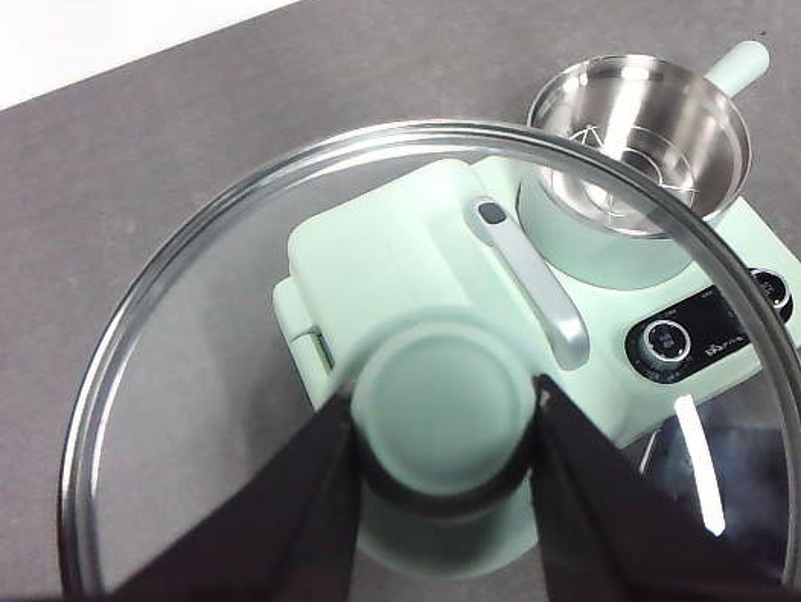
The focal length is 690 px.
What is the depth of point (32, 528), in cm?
50.3
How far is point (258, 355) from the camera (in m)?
0.560
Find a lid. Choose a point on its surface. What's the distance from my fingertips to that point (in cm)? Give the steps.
Where the fingertips would meet: pixel (451, 403), depth ≈ 12.3 cm
Lid: pixel (370, 265), depth ≈ 50.8 cm
Forward = object depth − fingertip depth = 50.8 − 12.3 = 38.5 cm
Right of the fingertips ≈ -5.6 cm
Down from the fingertips ≈ -0.8 cm
Total distance = √(forward² + right² + down²) = √(38.5² + (-5.6)² + (-0.8)²) = 38.9 cm
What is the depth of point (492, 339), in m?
0.117
